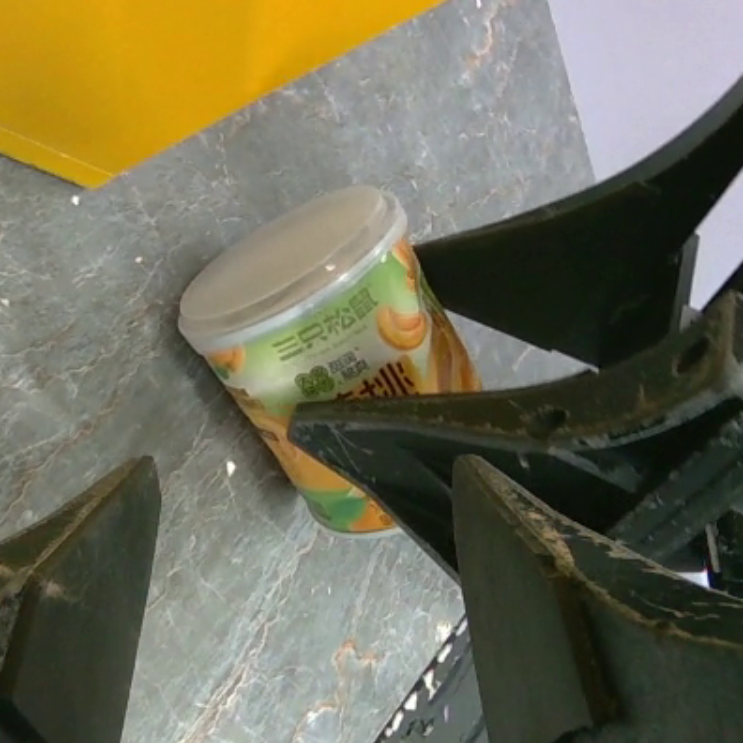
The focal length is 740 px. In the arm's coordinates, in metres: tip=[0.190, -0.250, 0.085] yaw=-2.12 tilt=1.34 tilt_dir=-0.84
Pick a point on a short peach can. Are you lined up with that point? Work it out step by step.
Short peach can: at (316, 308)
Spot straight below the gripper: (77, 509)
Gap right in the picture ~ 0.027 m
Gap up in the picture ~ 0.050 m
Picture right, in the arm's axes = (cos(yaw), sin(yaw)) = (cos(-2.12), sin(-2.12)) = (-0.522, -0.853)
Picture up, in the arm's axes = (-sin(yaw), cos(yaw)) = (0.853, -0.522)
Move = gap right * picture right + gap up * picture up = 0.027 * (-0.522, -0.853) + 0.050 * (0.853, -0.522) = (0.029, -0.049) m
Goal = tip + move = (0.190, -0.250) + (0.029, -0.049) = (0.219, -0.299) m
Length of the move = sqrt(0.029**2 + (-0.049)**2) = 0.057 m
Lined up (within 0.02 m)? 0.057 >= 0.02, so no
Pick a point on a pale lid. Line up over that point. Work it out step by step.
Pale lid: at (316, 248)
Spot straight below the gripper: (77, 509)
Gap right in the picture ~ 0.029 m
Gap up in the picture ~ 0.069 m
Picture right, in the arm's axes = (cos(yaw), sin(yaw)) = (cos(-2.12), sin(-2.12)) = (-0.522, -0.853)
Picture up, in the arm's axes = (-sin(yaw), cos(yaw)) = (0.853, -0.522)
Move = gap right * picture right + gap up * picture up = 0.029 * (-0.522, -0.853) + 0.069 * (0.853, -0.522) = (0.044, -0.061) m
Goal = tip + move = (0.190, -0.250) + (0.044, -0.061) = (0.234, -0.311) m
Length of the move = sqrt(0.044**2 + (-0.061)**2) = 0.075 m
Already lined up (within 0.02 m)? 0.075 >= 0.02, so no
